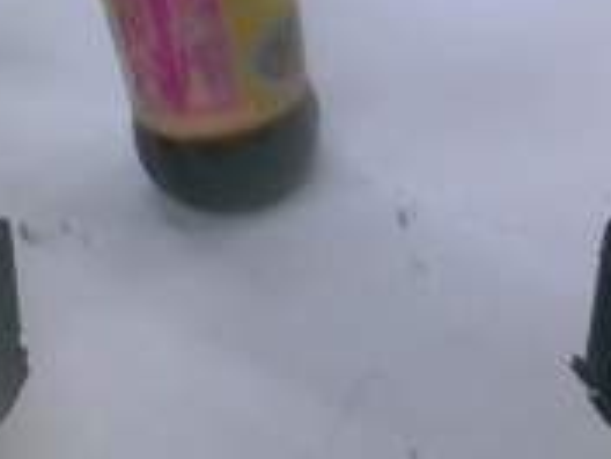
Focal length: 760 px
Input: If you stretched a string from the surface at (505, 245) straight to the surface at (119, 39), how long would it be in cm? Answer in a sentence.
Output: I get 13.2 cm.
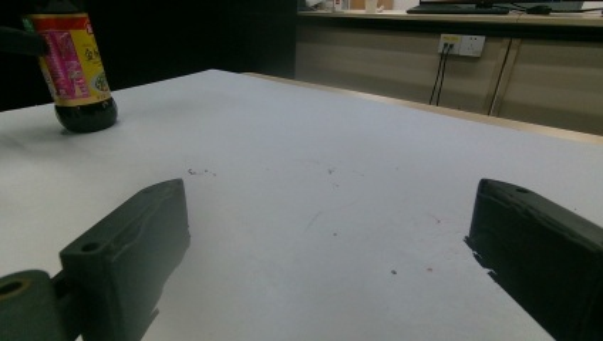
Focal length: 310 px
Input: If you stretched a string from the surface at (292, 141) straight to the surface at (455, 78), how long would it be in cm? Answer in a sentence.
Output: I get 129.1 cm.
